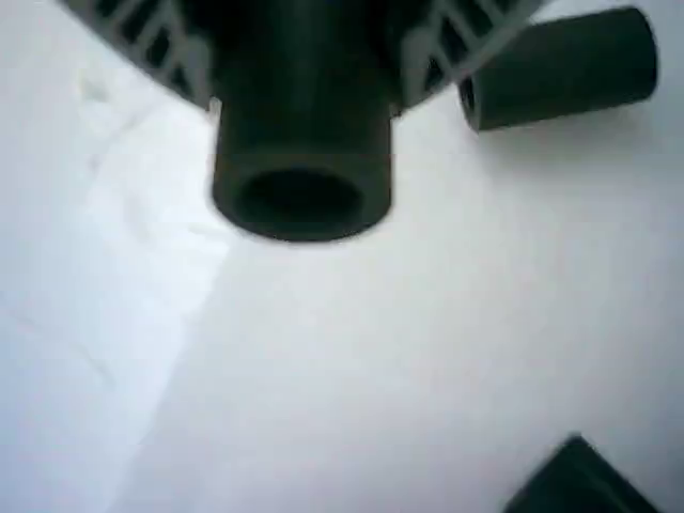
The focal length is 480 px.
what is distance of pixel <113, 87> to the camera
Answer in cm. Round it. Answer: 19 centimetres
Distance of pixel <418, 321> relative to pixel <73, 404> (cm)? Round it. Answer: 18 centimetres
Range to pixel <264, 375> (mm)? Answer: 238 millimetres
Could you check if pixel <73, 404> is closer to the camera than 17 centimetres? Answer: No
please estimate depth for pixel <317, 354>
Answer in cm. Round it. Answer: 23 centimetres
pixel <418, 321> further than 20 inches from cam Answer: No
